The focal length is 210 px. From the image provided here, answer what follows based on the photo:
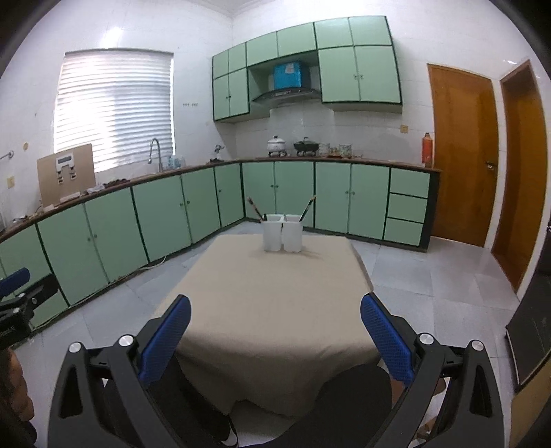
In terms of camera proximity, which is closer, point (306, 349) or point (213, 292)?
point (306, 349)

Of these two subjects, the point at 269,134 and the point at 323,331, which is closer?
the point at 323,331

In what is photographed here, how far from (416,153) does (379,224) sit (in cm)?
95.8

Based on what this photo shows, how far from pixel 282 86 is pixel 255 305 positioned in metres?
2.432

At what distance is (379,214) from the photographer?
1.803m

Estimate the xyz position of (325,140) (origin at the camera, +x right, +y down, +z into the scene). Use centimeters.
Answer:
(59.8, -113.5, 232.8)

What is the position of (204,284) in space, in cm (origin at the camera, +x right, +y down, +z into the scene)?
(-22.0, 15.4, 61.2)

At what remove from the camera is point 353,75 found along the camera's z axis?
4.852 feet

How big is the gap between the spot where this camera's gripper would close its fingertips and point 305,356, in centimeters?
34.3

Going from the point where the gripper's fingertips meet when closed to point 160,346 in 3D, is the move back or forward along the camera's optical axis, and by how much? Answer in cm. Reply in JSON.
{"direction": "back", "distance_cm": 5.1}

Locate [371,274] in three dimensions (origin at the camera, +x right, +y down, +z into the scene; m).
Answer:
(0.719, 0.306, 1.463)

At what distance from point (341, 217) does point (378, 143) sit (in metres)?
0.984

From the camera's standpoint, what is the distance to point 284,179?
86.97 inches

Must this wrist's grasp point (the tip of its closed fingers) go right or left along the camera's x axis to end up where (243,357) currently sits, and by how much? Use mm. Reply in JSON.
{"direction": "left", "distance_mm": 72}

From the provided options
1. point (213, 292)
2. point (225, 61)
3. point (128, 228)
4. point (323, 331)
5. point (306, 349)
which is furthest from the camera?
point (225, 61)

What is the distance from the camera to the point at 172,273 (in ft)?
5.199

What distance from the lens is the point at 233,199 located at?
2.444 meters

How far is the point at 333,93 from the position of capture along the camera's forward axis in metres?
1.663

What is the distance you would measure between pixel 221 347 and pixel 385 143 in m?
2.412

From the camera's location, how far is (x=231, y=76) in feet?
6.980

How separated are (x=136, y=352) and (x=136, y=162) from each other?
2381mm

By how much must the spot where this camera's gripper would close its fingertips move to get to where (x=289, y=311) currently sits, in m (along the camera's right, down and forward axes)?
(0.033, 0.154, 0.367)

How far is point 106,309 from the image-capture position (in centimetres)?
109.4

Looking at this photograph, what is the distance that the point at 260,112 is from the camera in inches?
93.96

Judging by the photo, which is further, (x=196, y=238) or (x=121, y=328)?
(x=196, y=238)

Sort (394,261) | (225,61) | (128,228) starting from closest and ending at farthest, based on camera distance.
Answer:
(128,228), (394,261), (225,61)

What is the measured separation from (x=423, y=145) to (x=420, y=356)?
89.42 inches
